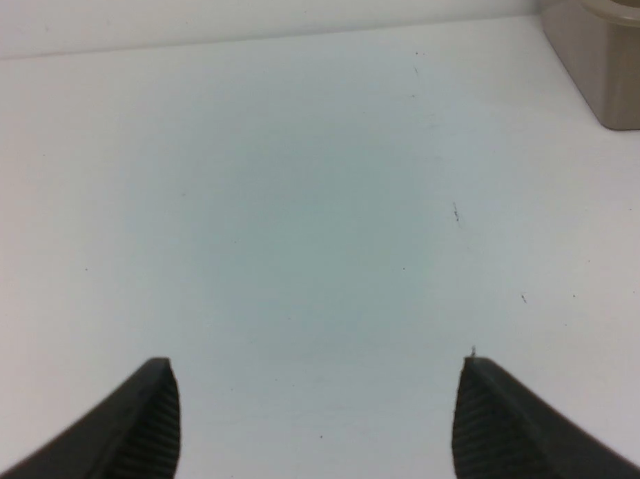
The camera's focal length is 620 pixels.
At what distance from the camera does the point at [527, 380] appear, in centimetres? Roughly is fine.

~27 cm

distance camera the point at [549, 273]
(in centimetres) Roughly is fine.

~32 cm

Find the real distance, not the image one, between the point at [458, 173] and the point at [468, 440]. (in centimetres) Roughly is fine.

~29 cm

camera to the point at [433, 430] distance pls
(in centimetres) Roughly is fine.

~26 cm

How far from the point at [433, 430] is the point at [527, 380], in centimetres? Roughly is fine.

~5 cm

